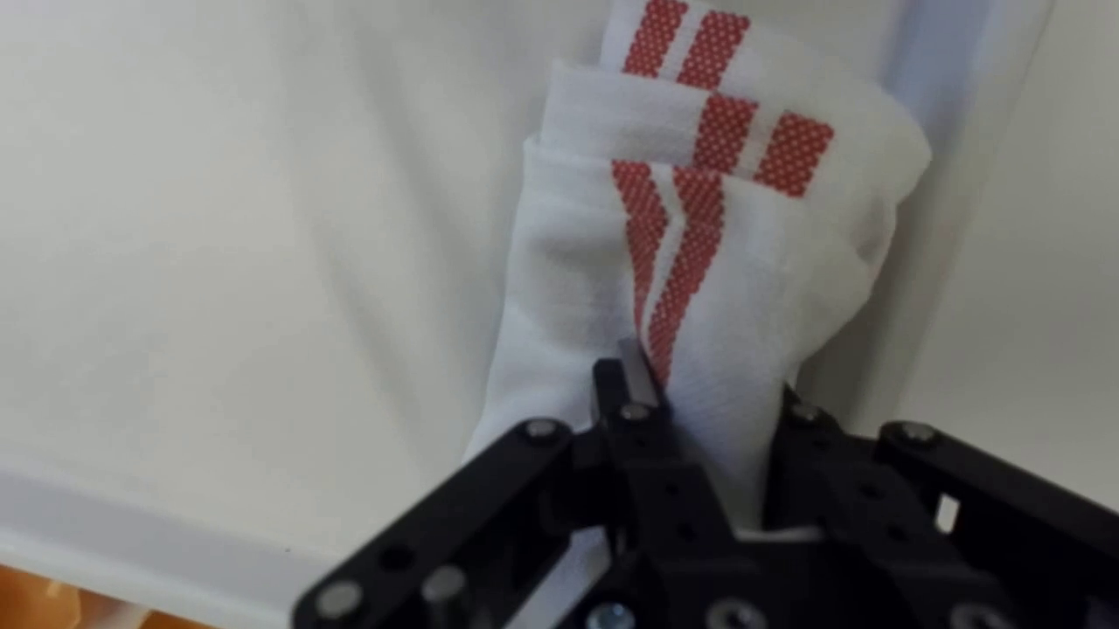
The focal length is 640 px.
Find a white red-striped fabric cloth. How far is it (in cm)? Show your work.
Location: (724, 160)
Edge pixels: (520, 202), (840, 325)
Apparent span = sqrt((840 - 520)^2 + (325 - 202)^2) = 343 px
Physical span: about 8.2 cm
Distance = focal length * physical span / apparent span = 640 * 8.2 / 343 = 15.3 cm
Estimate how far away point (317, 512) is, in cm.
21.3
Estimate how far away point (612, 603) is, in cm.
8.5
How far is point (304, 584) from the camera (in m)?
0.209
